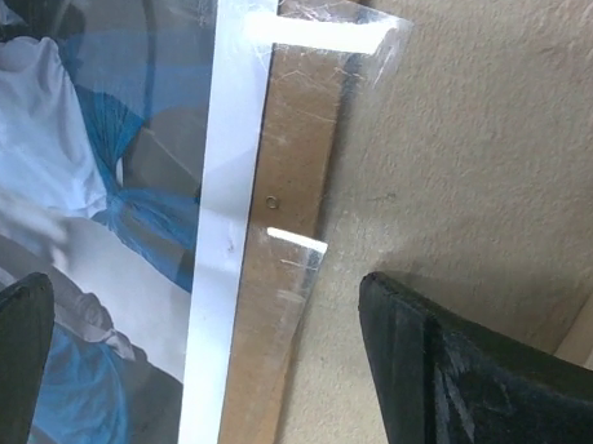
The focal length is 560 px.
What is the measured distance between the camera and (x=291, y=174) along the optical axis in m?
0.15

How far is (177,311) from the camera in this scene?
0.18 meters

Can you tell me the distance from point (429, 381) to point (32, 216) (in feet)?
0.50

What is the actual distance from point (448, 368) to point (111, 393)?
6.22 inches

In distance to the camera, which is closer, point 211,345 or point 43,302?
point 43,302

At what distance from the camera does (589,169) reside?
0.13 meters

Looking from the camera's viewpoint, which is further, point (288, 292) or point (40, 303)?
point (288, 292)

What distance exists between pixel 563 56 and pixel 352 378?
0.328ft

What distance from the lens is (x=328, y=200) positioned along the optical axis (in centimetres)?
14.9

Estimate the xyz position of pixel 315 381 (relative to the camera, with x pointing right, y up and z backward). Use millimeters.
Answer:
(5, -49, -175)

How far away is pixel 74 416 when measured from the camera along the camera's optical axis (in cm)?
23.2

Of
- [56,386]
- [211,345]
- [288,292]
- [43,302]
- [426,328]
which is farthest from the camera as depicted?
[56,386]

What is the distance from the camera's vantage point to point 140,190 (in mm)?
171

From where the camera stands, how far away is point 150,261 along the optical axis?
0.592 ft

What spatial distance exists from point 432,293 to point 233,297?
0.06 metres

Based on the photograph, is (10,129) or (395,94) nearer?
(395,94)

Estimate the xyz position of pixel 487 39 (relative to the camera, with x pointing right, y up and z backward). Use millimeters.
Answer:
(39, 38, -123)

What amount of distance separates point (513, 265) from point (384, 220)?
0.03 m

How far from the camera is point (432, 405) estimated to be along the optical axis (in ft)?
0.35

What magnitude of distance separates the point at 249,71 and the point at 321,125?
0.02 m

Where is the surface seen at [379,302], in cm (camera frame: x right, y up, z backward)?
(1.9, -2.0, -14.0)

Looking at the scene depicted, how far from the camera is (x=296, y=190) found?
15.0cm

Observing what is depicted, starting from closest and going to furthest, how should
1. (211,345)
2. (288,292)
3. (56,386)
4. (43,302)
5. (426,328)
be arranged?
(426,328) < (43,302) < (288,292) < (211,345) < (56,386)
